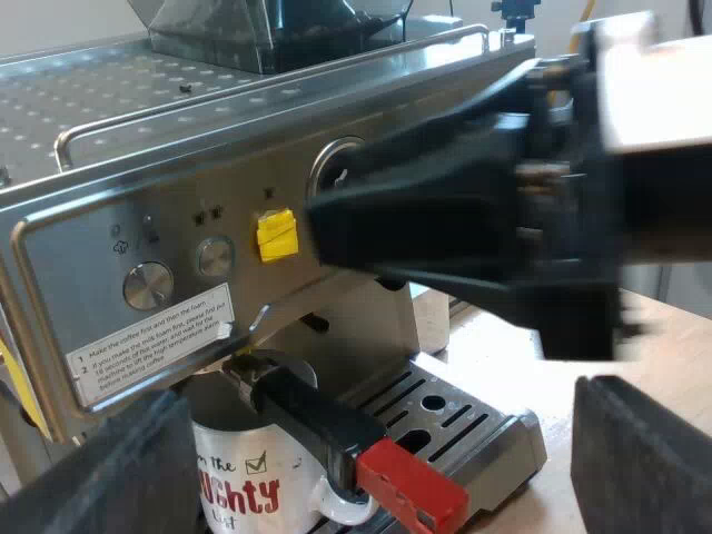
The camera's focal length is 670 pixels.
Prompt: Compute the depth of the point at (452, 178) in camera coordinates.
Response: 8 inches

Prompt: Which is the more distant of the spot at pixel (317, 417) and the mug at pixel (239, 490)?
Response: The mug

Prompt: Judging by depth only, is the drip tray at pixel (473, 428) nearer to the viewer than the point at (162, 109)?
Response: No

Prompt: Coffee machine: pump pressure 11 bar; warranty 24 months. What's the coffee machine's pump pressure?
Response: The coffee machine's pump pressure is 11 bar.

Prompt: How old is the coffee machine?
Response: I can't tell the coffee machine's age from the photo.

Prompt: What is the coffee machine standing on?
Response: A light wooden surface

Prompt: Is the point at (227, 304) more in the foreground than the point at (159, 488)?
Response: No

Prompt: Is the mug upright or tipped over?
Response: The mug is upright.

